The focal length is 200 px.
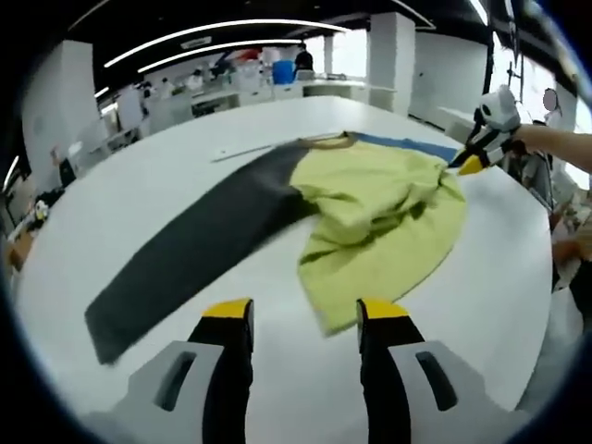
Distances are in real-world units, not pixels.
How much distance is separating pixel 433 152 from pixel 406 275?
37.3 cm

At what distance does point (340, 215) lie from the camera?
173mm

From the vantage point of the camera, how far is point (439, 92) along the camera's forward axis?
2.931m

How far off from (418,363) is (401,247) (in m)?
0.146

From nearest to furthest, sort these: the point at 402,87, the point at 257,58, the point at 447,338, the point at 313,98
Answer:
1. the point at 447,338
2. the point at 313,98
3. the point at 402,87
4. the point at 257,58

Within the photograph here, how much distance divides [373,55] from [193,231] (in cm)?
493.7

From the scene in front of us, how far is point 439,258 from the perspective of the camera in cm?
16.7

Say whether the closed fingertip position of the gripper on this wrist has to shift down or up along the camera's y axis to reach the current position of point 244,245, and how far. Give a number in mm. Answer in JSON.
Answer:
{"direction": "up", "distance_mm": 24}

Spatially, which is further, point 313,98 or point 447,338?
point 313,98

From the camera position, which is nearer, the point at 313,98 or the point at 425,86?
the point at 313,98

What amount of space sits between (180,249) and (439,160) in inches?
15.32

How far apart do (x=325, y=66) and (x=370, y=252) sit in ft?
20.383

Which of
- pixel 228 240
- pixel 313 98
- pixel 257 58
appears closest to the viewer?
pixel 228 240

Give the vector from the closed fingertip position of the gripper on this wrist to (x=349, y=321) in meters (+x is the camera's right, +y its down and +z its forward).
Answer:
(0.036, 0.026, 0.006)

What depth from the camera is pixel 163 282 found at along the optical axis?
0.494 feet

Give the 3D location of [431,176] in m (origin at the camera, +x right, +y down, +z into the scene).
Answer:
(0.174, -0.058, 0.224)

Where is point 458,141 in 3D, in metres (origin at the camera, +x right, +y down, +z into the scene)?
(1.544, -0.778, 1.402)

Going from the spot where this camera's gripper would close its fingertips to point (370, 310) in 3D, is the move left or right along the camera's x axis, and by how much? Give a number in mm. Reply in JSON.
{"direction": "right", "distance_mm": 37}

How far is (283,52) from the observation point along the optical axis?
13.957ft

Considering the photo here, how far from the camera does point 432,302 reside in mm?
135

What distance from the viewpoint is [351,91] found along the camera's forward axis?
7.851 ft

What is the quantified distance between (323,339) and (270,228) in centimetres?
12.3

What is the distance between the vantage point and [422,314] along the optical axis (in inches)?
5.08

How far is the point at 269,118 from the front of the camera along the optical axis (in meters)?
0.562

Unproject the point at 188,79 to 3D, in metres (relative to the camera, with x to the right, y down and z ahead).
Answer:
(-3.153, -3.802, 3.634)

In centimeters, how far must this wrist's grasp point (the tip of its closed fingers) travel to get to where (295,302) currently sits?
2.8

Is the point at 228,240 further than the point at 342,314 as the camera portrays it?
Yes
